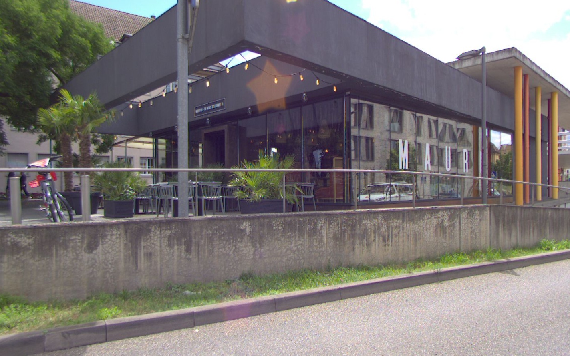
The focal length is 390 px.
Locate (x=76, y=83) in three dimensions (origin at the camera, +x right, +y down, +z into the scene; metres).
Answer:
(-7.05, -3.05, 13.09)

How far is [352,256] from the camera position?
6.81m

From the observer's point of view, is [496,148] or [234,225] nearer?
[234,225]

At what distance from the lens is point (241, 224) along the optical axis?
5.77 m

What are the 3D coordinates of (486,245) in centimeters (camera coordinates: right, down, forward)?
(416, 135, 831)

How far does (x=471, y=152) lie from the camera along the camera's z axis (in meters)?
18.2

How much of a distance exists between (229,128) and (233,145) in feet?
1.89

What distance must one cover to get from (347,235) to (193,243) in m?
2.69

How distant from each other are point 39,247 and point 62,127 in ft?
29.6

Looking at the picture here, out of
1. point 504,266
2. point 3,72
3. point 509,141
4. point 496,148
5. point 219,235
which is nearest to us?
point 219,235

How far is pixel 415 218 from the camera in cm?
758

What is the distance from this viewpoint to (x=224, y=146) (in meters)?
13.4

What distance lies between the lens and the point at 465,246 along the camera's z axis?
27.2ft

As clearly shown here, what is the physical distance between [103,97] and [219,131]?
4.38 m

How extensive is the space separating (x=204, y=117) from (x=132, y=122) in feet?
17.3

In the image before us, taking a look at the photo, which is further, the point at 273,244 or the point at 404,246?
the point at 404,246

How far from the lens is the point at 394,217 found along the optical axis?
729 cm

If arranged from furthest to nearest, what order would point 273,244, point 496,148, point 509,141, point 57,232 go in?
point 509,141
point 496,148
point 273,244
point 57,232

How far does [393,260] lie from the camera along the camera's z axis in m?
7.13

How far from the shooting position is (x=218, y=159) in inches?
512

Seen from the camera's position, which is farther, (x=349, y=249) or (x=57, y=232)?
(x=349, y=249)

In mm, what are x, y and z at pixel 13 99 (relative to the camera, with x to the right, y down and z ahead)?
(-10873, -3021, 15384)

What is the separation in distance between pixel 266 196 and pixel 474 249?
4.32 metres
